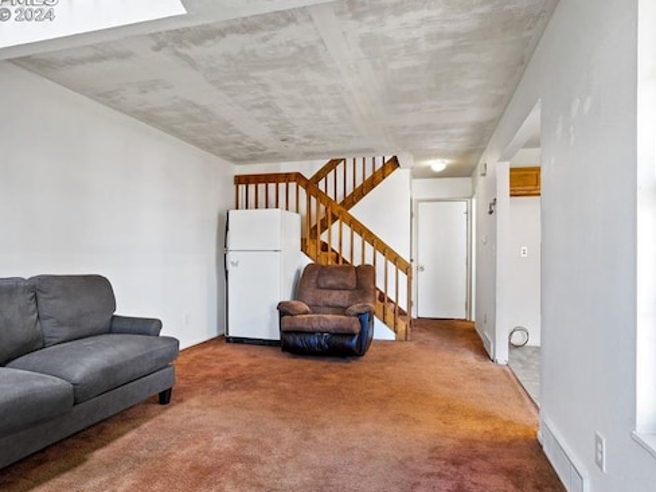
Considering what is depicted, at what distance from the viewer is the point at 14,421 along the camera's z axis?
166 cm

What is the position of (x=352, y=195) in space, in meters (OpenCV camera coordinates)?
(0.35, -0.70, 5.59)

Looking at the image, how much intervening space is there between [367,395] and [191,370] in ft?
5.62

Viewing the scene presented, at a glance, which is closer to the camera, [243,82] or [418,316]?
[243,82]

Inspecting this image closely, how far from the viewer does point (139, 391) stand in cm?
250

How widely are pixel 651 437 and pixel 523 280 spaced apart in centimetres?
385

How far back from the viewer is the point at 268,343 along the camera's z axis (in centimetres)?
479

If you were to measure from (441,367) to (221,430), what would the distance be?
2.29 m

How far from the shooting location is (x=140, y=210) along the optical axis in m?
3.83

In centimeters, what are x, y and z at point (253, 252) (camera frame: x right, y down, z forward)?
(-92, 8, 485)

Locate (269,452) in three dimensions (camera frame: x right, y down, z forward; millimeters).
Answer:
(-321, 1134, 2119)

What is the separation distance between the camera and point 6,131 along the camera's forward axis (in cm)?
263

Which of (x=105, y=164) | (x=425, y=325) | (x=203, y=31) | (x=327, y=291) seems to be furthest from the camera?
(x=425, y=325)

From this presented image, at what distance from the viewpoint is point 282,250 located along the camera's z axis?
485 centimetres

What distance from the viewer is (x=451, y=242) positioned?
678cm

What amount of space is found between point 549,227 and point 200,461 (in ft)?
7.41

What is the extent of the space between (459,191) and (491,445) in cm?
507

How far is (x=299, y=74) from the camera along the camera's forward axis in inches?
114

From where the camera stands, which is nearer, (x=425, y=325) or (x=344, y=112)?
(x=344, y=112)

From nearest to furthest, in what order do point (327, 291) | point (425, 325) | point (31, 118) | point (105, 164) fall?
point (31, 118) < point (105, 164) < point (327, 291) < point (425, 325)

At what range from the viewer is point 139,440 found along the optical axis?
2245mm

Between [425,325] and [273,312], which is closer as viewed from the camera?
[273,312]

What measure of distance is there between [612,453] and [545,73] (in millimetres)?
1945
